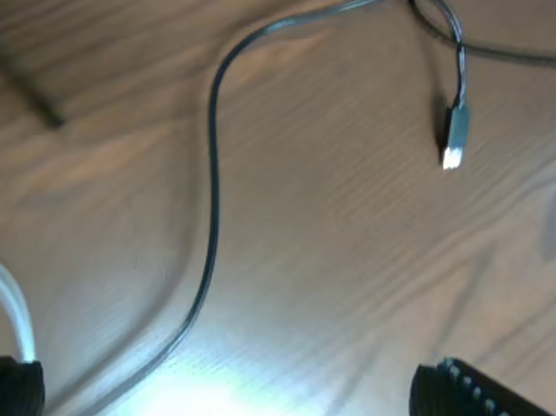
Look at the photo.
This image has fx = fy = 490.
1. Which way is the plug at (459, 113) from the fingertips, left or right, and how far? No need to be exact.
Right: 15 centimetres.
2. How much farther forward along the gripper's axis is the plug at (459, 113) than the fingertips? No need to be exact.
25 centimetres.
